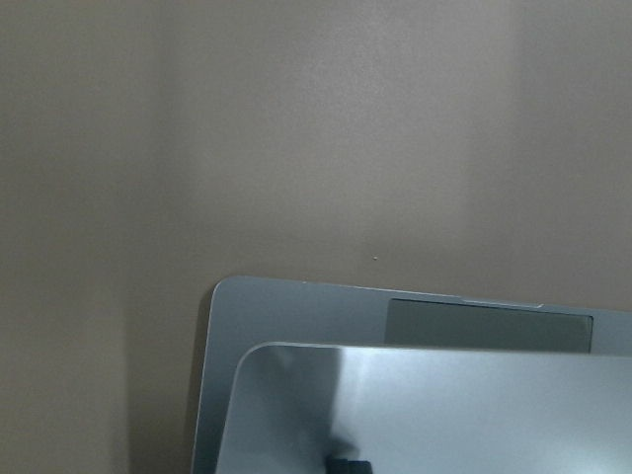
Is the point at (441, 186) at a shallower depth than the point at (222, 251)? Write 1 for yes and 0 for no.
0

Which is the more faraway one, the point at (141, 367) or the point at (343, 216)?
The point at (343, 216) sits farther back.

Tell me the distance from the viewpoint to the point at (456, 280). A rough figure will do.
Close to 0.25 meters.

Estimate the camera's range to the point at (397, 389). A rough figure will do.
Approximately 0.18 meters.

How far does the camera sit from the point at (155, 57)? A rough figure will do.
Approximately 0.20 meters.

